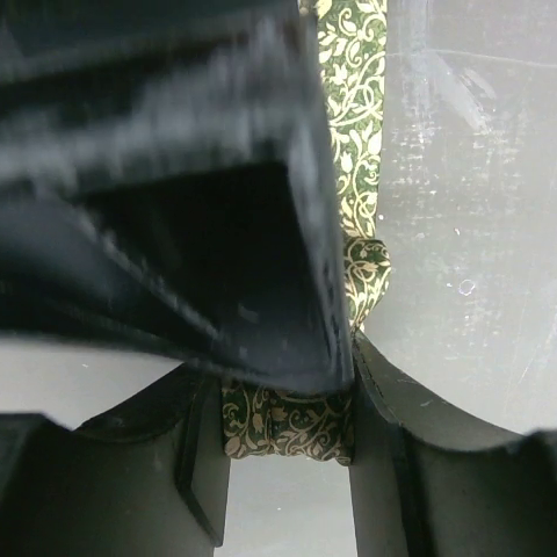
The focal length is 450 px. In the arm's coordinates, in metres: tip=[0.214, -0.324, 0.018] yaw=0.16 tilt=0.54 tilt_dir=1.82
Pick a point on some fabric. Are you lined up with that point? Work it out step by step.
Fabric: pixel (266, 420)
Where the gripper would land: (289, 337)
Gap right in the image ≈ -0.004 m
Gap up in the image ≈ -0.004 m
Image right, in the arm's axes = (cos(yaw), sin(yaw)) = (cos(0.16), sin(0.16)) = (0.987, 0.159)
Image up, in the arm's axes = (-sin(yaw), cos(yaw)) = (-0.159, 0.987)
Move = gap right × image right + gap up × image up = -0.004 × (0.987, 0.159) + (-0.004) × (-0.159, 0.987) = (-0.003, -0.005) m
Target = tip + move = (0.214, -0.324) + (-0.003, -0.005) = (0.211, -0.329) m
Distance to move = √((-0.003)² + (-0.005)²) = 0.006 m
Lined up (within 0.02 m)? 0.006 < 0.02, so yes
